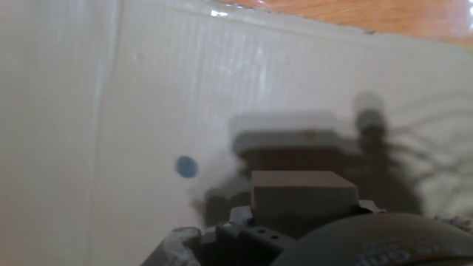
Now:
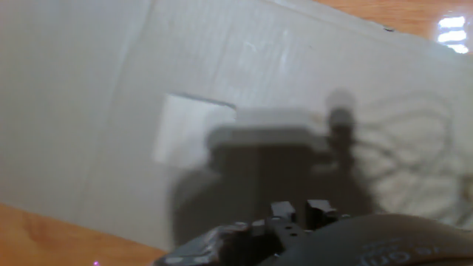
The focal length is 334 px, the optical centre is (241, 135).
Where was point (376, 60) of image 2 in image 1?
[360, 65]
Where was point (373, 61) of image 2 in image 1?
[357, 67]
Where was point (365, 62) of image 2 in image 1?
[349, 69]
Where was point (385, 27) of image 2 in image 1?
[365, 30]
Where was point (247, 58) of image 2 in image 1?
[224, 82]
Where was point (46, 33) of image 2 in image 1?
[16, 85]
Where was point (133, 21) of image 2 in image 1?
[101, 60]
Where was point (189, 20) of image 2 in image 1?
[159, 51]
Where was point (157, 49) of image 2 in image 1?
[129, 86]
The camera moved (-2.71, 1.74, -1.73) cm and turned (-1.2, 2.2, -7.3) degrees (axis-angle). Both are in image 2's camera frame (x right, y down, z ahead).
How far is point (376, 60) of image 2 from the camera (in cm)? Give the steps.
Same point in image 1: (360, 65)
Lens distortion: small
With the camera's turn undone = (360, 65) rotated by (1.2, -2.2, 7.3) degrees = (354, 73)
Disparity in x = 354 - 376 = -22 px
Pixels from centre = 354 - 241 = 113 px
Depth = (focal length * move right - pixels from centre * move ahead) / disparity = (334 * (-2.71) - 113 * (-1.73)) / (-22) = (-905.14 - (-195.49)) / (-22) = -709.65 / (-22) = 32.3 cm
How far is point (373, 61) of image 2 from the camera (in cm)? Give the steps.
Same point in image 1: (357, 67)
Lens distortion: small
With the camera's turn undone = (357, 67) rotated by (1.2, -2.2, 7.3) degrees = (351, 75)
Disparity in x = 351 - 373 = -22 px
Pixels from centre = 351 - 241 = 110 px
Depth = (focal length * move right - pixels from centre * move ahead) / disparity = (334 * (-2.71) - 110 * (-1.73)) / (-22) = (-905.14 - (-190.3)) / (-22) = -714.84 / (-22) = 32.5 cm
